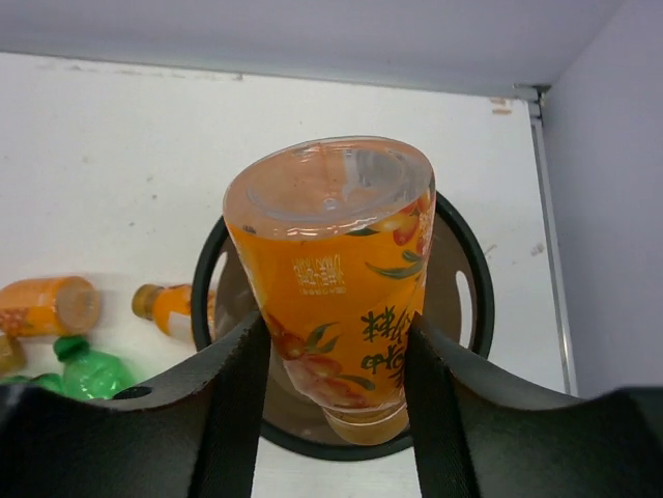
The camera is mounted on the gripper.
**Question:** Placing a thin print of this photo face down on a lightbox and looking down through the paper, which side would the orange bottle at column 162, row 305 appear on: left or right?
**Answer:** Right

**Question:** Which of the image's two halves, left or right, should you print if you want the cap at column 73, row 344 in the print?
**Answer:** Left

